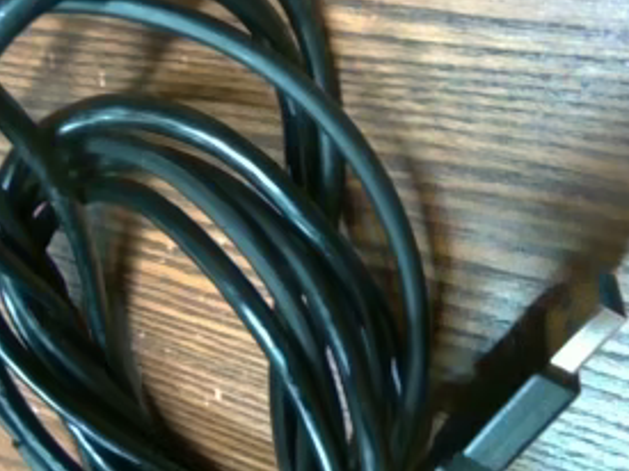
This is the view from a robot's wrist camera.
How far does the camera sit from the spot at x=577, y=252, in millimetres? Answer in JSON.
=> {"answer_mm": 112}
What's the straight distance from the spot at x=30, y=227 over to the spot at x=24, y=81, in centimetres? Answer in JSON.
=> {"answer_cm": 3.2}
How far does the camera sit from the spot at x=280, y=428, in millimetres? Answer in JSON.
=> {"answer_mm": 128}
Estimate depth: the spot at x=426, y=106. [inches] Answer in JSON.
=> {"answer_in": 4.5}
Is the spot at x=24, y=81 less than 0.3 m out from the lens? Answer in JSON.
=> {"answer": true}
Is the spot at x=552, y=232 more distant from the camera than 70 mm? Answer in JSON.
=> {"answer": true}
